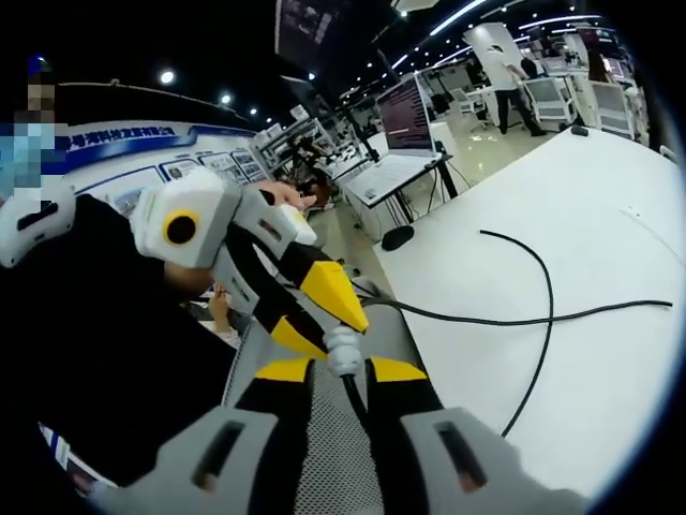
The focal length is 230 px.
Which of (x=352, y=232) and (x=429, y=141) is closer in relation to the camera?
(x=429, y=141)

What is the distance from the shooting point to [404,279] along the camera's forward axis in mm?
485

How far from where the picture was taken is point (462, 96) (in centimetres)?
312.7

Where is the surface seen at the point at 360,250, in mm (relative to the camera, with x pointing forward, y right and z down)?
(2233, 173, -87)

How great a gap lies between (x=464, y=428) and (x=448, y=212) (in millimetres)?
622

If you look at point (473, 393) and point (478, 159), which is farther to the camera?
point (478, 159)

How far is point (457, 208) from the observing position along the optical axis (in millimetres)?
570

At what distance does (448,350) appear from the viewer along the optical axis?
301mm

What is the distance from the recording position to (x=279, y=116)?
13.364 ft

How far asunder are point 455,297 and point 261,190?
0.359 m

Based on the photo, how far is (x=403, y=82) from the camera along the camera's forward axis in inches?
19.35

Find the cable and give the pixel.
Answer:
(516, 323)

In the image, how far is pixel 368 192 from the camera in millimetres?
615

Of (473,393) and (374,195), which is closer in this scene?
(473,393)

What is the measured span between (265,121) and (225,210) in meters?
5.215

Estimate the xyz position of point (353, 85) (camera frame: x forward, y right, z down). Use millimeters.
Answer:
(4240, 239, -4167)

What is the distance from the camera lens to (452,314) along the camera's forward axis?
345 mm

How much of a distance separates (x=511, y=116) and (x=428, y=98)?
7.902 feet
